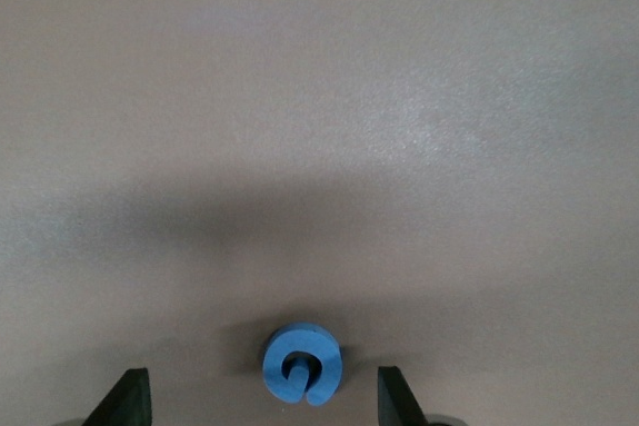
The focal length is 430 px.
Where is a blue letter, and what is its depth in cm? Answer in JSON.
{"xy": [303, 364], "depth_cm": 17.4}
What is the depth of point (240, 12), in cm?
16.5
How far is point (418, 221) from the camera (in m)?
0.17
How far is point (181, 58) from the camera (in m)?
0.17
